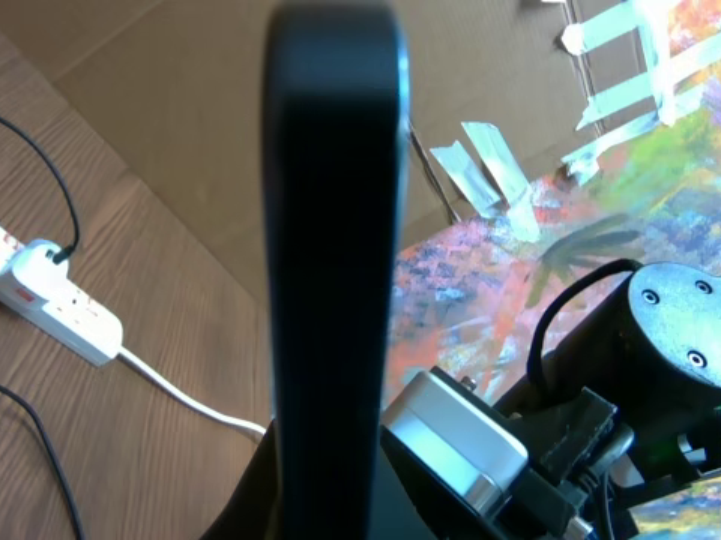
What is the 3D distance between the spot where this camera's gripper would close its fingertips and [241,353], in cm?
79.4

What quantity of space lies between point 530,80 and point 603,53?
126 millimetres

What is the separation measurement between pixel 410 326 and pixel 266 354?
37.6cm

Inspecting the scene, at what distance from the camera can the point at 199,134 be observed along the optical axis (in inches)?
31.73

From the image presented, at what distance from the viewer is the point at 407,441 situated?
157 mm

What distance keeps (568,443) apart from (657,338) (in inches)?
2.04

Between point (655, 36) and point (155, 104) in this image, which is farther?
point (655, 36)

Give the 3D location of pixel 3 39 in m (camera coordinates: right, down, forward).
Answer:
(-0.513, -0.332, 0.668)

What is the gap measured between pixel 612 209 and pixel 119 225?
0.95 metres

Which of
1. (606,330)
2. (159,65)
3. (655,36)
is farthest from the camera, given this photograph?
(655,36)

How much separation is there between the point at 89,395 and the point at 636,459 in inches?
19.79

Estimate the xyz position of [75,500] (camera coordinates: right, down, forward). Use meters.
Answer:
(-0.263, 0.214, 0.434)

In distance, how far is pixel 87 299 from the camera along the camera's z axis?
537 millimetres

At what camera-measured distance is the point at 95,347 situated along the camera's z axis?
520mm

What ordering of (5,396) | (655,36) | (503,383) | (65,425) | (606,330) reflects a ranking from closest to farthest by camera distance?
1. (606,330)
2. (5,396)
3. (65,425)
4. (655,36)
5. (503,383)

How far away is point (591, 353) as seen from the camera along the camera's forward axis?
204mm

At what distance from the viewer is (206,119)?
0.79m

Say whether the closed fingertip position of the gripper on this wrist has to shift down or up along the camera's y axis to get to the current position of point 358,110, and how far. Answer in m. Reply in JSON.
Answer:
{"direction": "up", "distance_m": 0.048}

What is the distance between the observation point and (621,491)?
25.6cm

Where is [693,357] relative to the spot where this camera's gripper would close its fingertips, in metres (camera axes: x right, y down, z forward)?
(0.128, -0.002, 0.090)

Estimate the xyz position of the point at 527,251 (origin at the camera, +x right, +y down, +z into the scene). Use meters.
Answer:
(0.362, -0.041, 1.083)

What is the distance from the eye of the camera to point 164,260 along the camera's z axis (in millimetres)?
777

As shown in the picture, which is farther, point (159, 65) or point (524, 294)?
point (524, 294)

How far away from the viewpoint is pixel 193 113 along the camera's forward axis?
2.576ft

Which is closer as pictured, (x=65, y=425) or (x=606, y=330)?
(x=606, y=330)

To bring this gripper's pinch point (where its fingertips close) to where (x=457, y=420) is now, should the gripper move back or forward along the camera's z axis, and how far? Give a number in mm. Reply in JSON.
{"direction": "forward", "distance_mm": 65}

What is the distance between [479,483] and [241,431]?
645 mm
